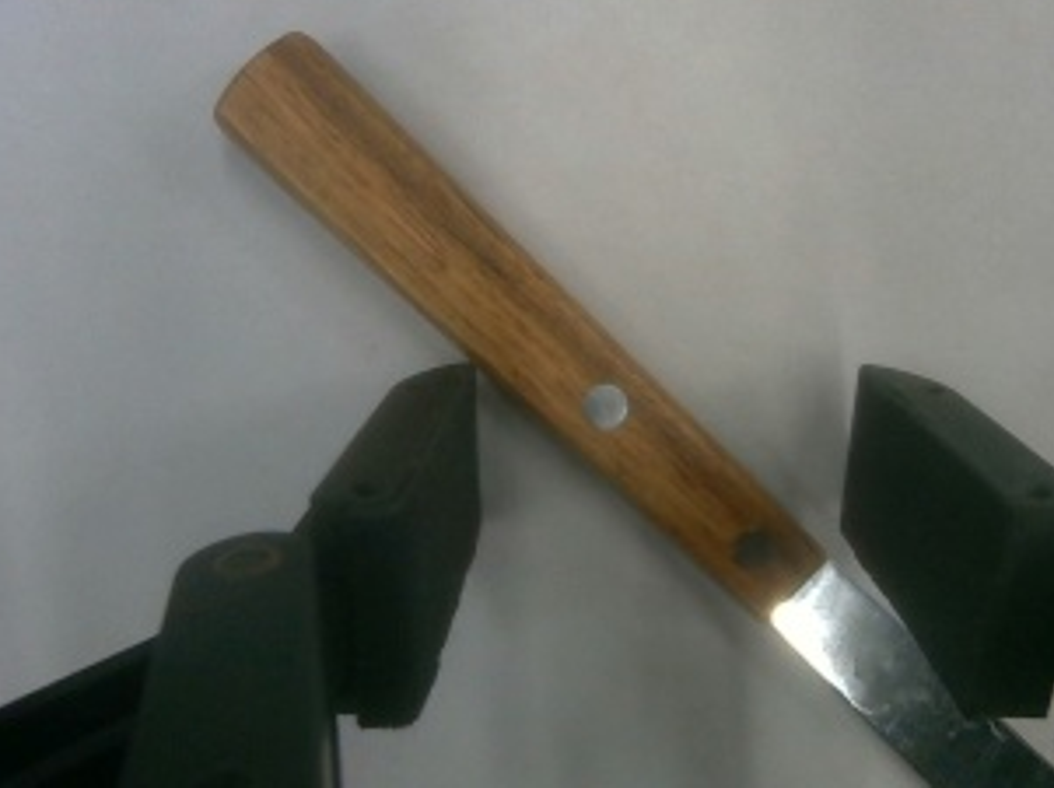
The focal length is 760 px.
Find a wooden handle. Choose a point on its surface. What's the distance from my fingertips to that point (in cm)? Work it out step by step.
Where the fingertips would meet: at (654, 412), depth ≈ 11.2 cm
Wooden handle: at (292, 113), depth ≈ 9.4 cm
Ahead = object depth - fingertip depth = 9.4 - 11.2 = -1.8 cm
Right of the fingertips ≈ -4.6 cm
Down from the fingertips ≈ -3.8 cm
Straight-line distance = sqrt(ahead^2 + right^2 + down^2) = sqrt((-1.8)^2 + (-4.6)^2 + (-3.8)^2) = 6.2 cm
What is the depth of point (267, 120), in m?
0.09
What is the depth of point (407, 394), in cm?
8.7
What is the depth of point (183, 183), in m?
0.10
